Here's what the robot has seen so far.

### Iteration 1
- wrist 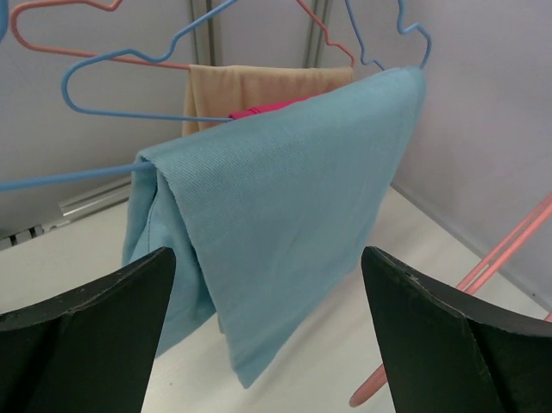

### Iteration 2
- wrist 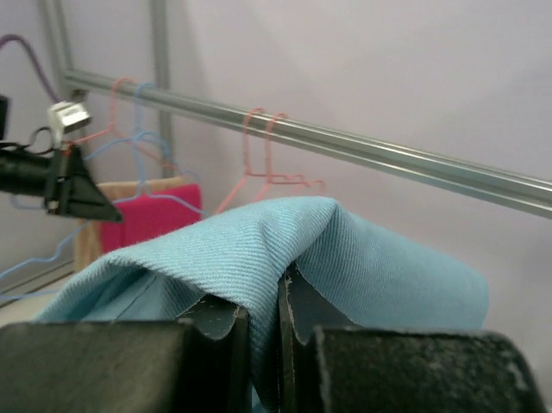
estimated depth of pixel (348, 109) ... 73.2 cm
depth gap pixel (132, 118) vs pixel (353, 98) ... 23.6 cm
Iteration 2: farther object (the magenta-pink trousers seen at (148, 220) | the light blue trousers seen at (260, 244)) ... the magenta-pink trousers
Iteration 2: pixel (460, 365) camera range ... 3.2 cm
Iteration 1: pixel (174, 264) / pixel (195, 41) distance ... 50.1 cm
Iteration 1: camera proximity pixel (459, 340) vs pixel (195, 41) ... pixel (459, 340)
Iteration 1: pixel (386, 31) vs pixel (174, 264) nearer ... pixel (174, 264)
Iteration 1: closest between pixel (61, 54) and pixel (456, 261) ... pixel (61, 54)
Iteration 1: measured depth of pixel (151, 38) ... 53.5 cm
